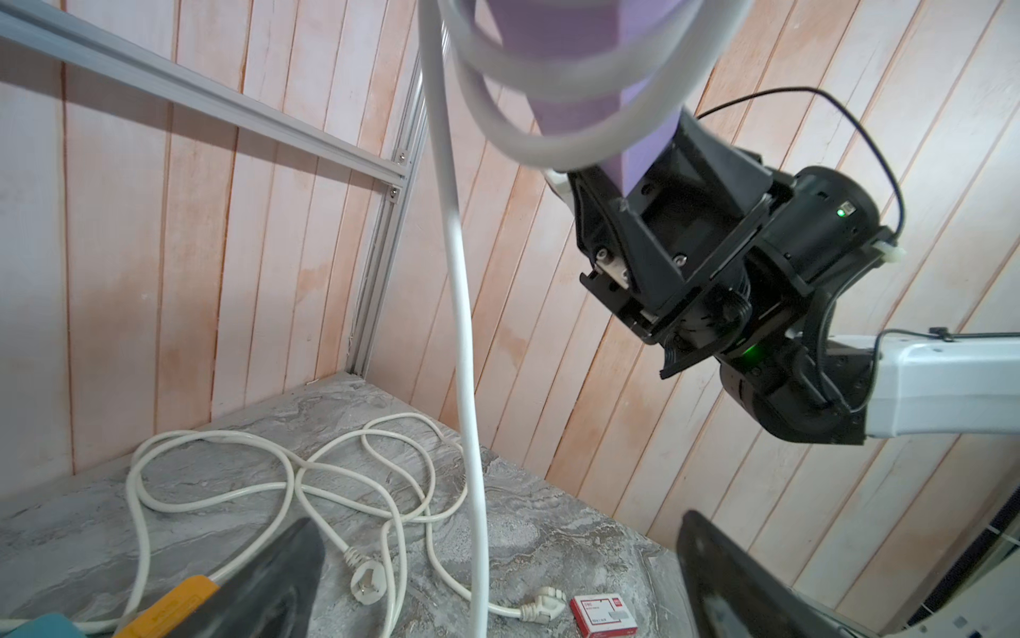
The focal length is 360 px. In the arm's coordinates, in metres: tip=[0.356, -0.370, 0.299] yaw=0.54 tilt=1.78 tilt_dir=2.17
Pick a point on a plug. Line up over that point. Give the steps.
Plug: at (540, 612)
Spot straight below the gripper: (501, 529)
Error right in the image ≈ 0.127 m
Error up in the image ≈ 0.218 m, ignoring height (the point only appears below the landing spot because of the viewpoint)
Image right, in the arm's axes = (cos(yaw), sin(yaw)) = (cos(0.54), sin(0.54)) = (0.858, 0.514)
Image up, in the arm's axes = (-sin(yaw), cos(yaw)) = (-0.514, 0.858)
Move = error right × image right + error up × image up = 0.127 × (0.858, 0.514) + 0.218 × (-0.514, 0.858) = (-0.003, 0.252) m
Goal = tip + move = (0.356, -0.370) + (-0.003, 0.252) = (0.353, -0.118) m
Distance to move = √((-0.003)² + 0.252²) = 0.252 m
Lined up before the move (within 0.02 m)? 0.252 ≥ 0.02, so no
